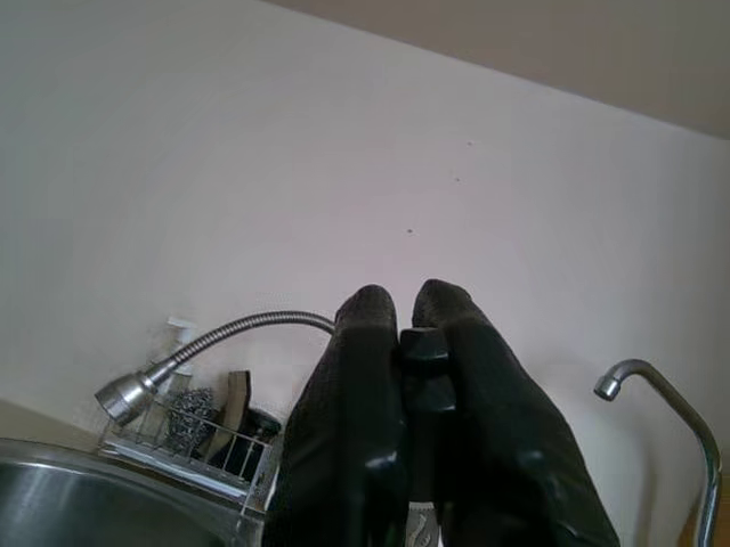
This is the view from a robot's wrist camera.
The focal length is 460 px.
Point (196, 508) and point (695, 440): which is further from the camera?
A: point (196, 508)
B: point (695, 440)
B
Point (432, 413) and point (634, 425): which is further from the camera?
A: point (432, 413)
B: point (634, 425)
B
Point (428, 427) and point (290, 288): which is further from the camera?
A: point (290, 288)
B: point (428, 427)
A
Give me the range from the camera to point (710, 445).
A: 10.1 inches
B: 43.1 inches
C: 20.8 inches
D: 4.9 inches
C
Please compute the straight-line distance between point (196, 508) and point (432, 413).
A: 22.0 inches
B: 13.9 inches
A
